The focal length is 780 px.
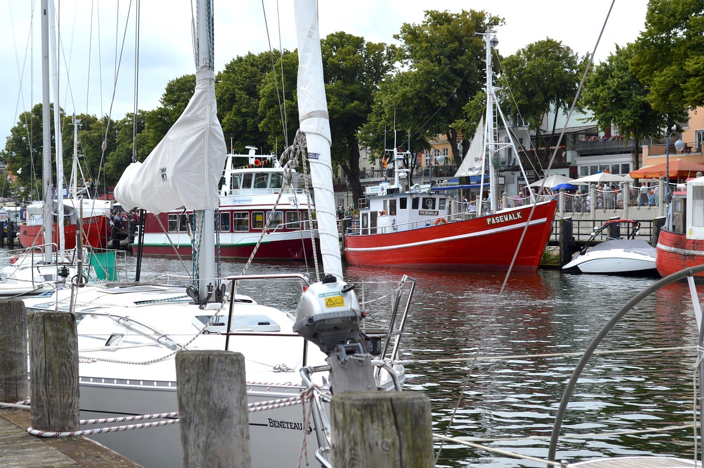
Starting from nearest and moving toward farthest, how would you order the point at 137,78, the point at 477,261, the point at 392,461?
the point at 392,461 < the point at 137,78 < the point at 477,261

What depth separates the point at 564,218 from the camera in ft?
107

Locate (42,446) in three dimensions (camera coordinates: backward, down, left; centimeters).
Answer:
(-529, 144, 209)

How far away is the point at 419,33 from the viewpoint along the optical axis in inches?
1918

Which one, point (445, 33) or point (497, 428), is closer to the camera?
point (497, 428)

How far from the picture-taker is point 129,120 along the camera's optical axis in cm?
7537

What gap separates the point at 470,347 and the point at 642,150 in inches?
1713

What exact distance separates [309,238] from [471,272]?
32.8ft

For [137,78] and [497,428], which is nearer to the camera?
[497,428]

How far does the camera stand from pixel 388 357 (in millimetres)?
7723

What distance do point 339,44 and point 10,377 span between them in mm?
47827

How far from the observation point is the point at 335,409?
9.47 ft

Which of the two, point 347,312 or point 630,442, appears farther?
point 630,442

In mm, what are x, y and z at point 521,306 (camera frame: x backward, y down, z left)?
(-19292, 1773, -4152)

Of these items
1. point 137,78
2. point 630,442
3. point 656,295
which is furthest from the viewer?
point 656,295

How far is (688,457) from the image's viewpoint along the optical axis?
25.6 feet

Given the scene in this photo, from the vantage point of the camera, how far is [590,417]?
30.0ft

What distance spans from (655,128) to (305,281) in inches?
1561

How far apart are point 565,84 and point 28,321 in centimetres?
4437

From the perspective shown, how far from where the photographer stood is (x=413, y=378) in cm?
1132

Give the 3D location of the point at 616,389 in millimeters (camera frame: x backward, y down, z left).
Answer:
(-10429, 2069, -3509)

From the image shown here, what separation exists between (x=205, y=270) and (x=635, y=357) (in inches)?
292

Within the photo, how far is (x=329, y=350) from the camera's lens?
5.03 m
